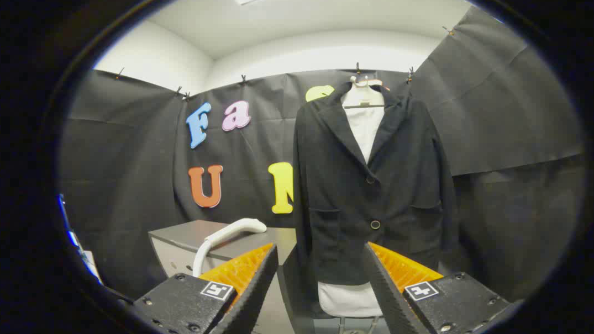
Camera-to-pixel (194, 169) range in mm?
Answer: Pixel (194, 169) appears at a camera distance of 1013 millimeters.
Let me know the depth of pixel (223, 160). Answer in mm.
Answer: From the lens, pixel (223, 160) is about 999 millimeters away.
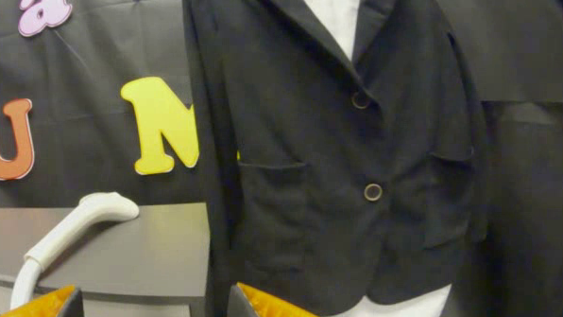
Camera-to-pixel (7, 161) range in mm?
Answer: Pixel (7, 161) appears at a camera distance of 674 millimeters.
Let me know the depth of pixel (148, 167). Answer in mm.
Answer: From the lens, pixel (148, 167) is about 809 millimeters away.
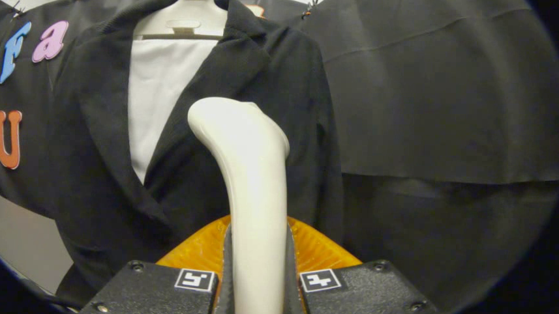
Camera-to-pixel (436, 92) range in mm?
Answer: Pixel (436, 92) appears at a camera distance of 312 millimeters.
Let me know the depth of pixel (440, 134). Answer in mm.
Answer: From the lens, pixel (440, 134) is about 313 millimeters away.
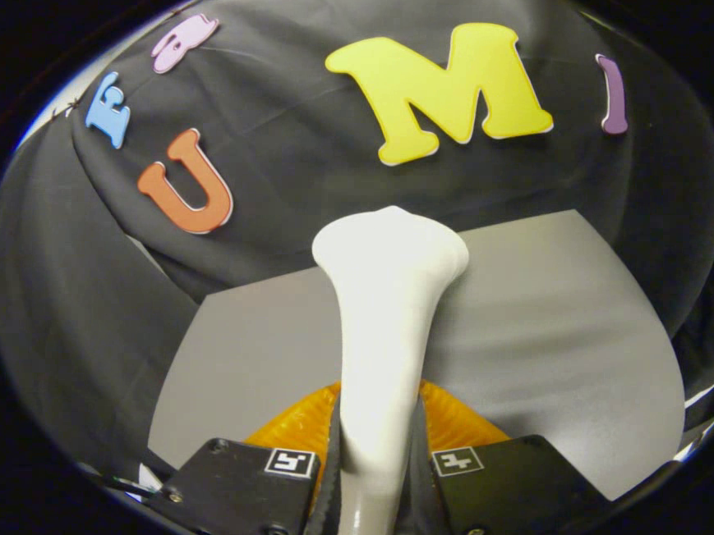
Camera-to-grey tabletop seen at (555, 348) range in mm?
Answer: The grey tabletop seen at (555, 348) appears at a camera distance of 134 millimeters.
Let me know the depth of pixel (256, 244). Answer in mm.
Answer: From the lens, pixel (256, 244) is about 630 millimeters away.
